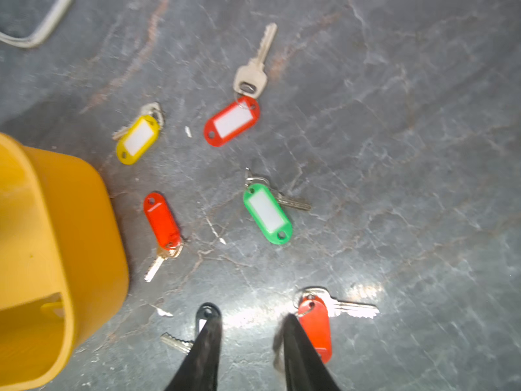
In the wrist camera, up or down from the end effector centerline, how far is the yellow-tagged key at (135, 141)?
(A) 4.1 cm up
(B) 4.1 cm down
(A)
Is the separation between the red plastic tag at (311, 310) and the tool tip below 5 cm?
(A) Yes
(B) No
(B)
With respect to the TCP, which is closer, the yellow storage box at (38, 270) or the red-tagged key at (237, 117)?
(A) the red-tagged key
(B) the yellow storage box
(A)
Left or right of the gripper: the yellow-tagged key at (135, 141)?
(A) left
(B) right
(A)
